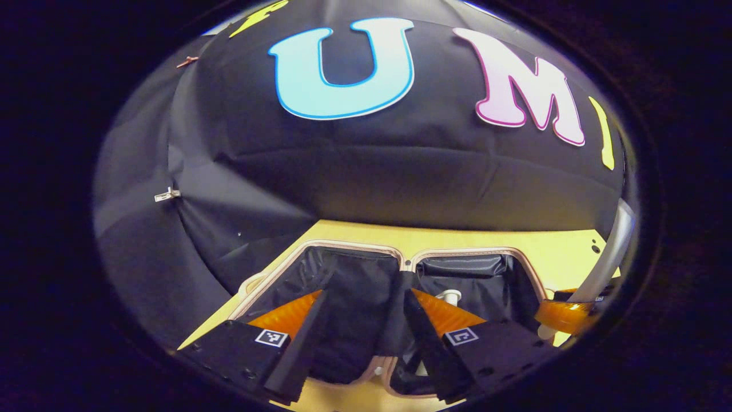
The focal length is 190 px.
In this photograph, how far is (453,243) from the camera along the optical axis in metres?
0.45

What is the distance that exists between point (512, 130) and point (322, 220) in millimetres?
591

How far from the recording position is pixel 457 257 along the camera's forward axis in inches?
12.43

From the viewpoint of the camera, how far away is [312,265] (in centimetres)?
35.0

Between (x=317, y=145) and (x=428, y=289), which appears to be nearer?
(x=428, y=289)

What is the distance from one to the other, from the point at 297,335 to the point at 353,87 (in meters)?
0.38

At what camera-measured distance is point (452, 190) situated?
0.38 metres

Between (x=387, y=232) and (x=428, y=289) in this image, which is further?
(x=387, y=232)

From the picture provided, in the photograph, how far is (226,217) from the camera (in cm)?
48.7

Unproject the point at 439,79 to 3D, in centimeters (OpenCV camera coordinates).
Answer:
(12.2, -25.9, 22.7)

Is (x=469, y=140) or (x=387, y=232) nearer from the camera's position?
(x=469, y=140)

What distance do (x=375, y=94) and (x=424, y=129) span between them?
0.12 metres

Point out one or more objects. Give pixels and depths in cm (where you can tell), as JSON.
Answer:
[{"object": "open suitcase", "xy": [366, 269], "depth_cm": 33.5}, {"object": "bottle", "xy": [450, 296], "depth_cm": 25.2}, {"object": "pale wooden table", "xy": [566, 257]}]

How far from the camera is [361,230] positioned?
1.797ft

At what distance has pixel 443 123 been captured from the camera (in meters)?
0.28

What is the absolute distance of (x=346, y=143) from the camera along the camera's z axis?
0.36 meters

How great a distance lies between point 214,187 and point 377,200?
522 millimetres

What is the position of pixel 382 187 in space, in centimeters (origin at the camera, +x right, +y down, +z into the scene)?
(2.9, -5.8, 42.4)
